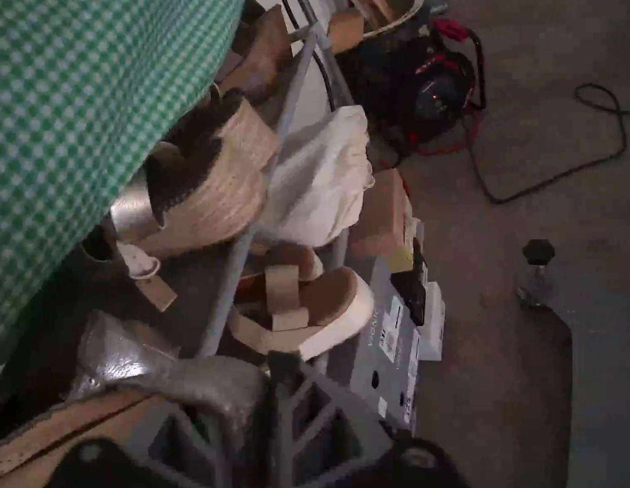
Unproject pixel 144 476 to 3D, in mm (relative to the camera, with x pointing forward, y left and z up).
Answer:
(71, 32, -46)

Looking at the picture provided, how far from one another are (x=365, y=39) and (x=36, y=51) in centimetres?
150.9

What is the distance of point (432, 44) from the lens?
1272 mm

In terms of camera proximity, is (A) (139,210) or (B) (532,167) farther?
(B) (532,167)

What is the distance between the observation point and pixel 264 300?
430 millimetres

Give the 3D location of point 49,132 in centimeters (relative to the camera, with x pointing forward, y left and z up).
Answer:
(12.9, 9.3, 4.1)

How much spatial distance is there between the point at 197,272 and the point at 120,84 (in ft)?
0.578

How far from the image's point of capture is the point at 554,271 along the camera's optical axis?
2.790 feet

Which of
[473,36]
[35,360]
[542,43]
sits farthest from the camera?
[542,43]

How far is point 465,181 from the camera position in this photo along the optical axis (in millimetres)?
1235

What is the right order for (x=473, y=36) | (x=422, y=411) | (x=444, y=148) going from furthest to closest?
(x=444, y=148) > (x=473, y=36) > (x=422, y=411)

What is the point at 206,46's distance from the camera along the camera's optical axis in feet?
0.739

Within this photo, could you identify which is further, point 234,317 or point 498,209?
point 498,209

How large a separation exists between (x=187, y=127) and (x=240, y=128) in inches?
3.02

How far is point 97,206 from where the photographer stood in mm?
162

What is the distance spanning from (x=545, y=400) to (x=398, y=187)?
0.519 meters

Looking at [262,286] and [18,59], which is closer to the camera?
[18,59]

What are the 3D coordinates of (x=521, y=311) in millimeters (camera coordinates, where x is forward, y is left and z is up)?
(918, -463, -147)

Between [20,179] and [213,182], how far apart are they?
16.8 cm

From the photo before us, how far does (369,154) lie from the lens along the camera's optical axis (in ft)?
4.903

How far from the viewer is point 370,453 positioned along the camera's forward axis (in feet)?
0.266

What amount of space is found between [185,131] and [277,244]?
7.62 inches

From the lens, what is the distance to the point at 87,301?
0.353 metres
